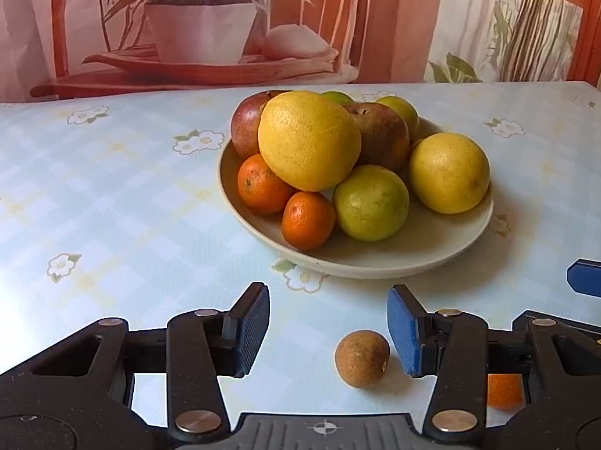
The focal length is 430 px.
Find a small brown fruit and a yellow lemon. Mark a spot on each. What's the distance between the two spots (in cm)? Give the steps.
Small brown fruit: pixel (362, 354), depth ≈ 17.6 cm
Yellow lemon: pixel (449, 171), depth ≈ 25.6 cm
Gap in the image plane ≈ 10.1 cm
Depth gap = 25.6 − 17.6 = 8.0 cm
Straight-line distance = √(gap in the image plane² + depth gap²) = √(10.1² + 8.0²) = 12.9 cm
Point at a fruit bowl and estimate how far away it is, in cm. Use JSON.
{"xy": [429, 239], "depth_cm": 26.0}
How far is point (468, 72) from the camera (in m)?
0.599
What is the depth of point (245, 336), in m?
0.098
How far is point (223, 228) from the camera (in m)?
0.260
